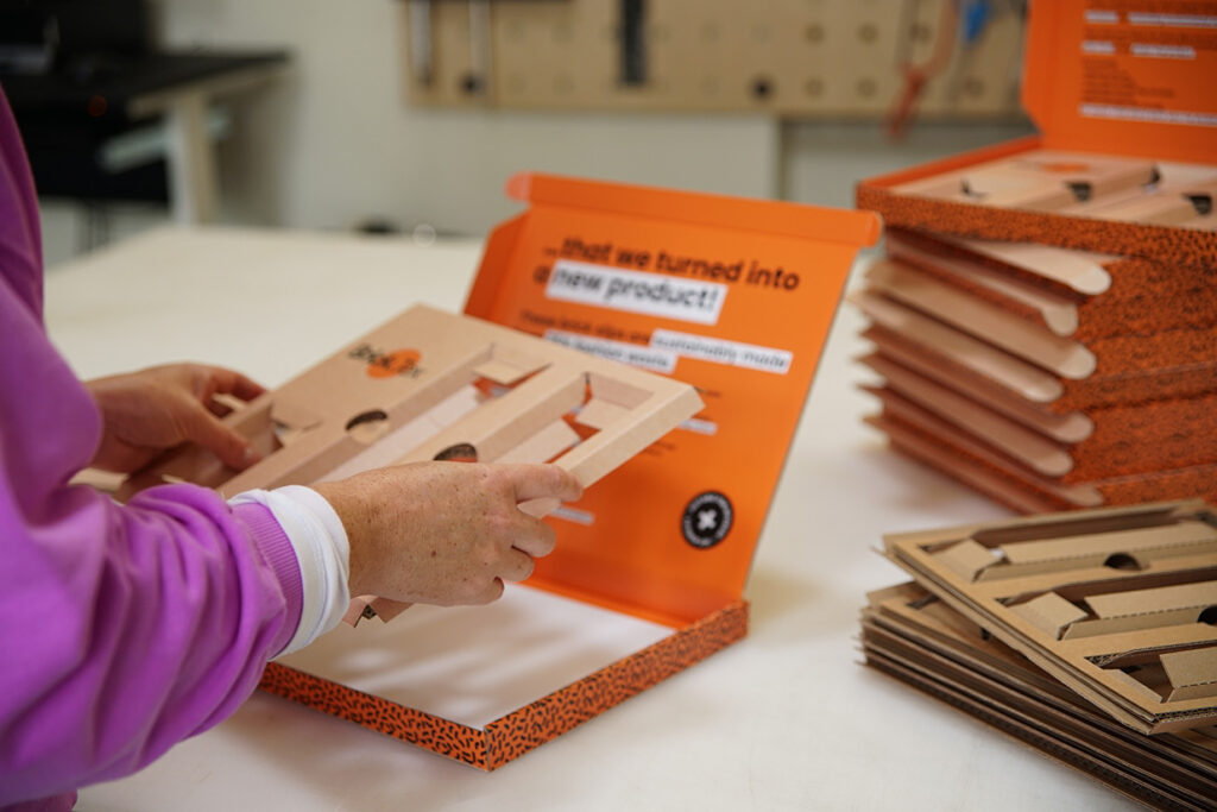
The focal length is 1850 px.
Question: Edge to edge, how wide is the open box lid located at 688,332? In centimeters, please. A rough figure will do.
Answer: roughly 27 cm

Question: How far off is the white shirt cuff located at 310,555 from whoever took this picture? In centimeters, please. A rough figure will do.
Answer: roughly 88 cm

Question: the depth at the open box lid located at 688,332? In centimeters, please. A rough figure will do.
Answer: roughly 115 cm

